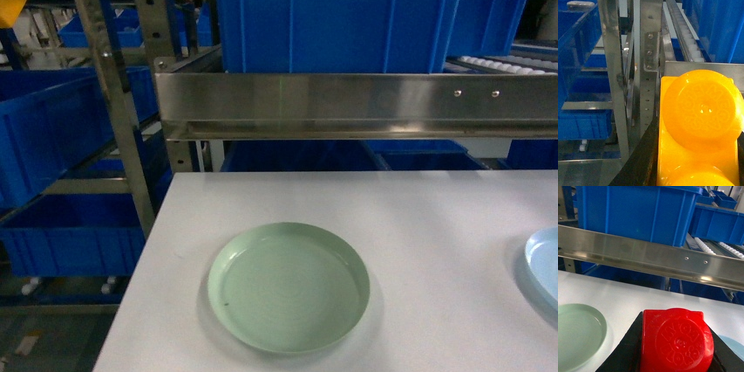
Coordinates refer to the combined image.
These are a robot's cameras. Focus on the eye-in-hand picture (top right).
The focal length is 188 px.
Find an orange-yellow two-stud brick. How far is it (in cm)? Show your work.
Pixel: (703, 111)
Endpoints: (658, 129), (741, 132)
Size in pixels = √((741 - 658)² + (132 - 129)²) = 83 px
Actual size ≈ 3.1 cm
Depth = focal length × actual size / size in pixels = 188 × 3.1 / 83 = 7.0 cm
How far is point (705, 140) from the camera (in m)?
0.07
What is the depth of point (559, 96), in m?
0.49
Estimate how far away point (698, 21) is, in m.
0.51
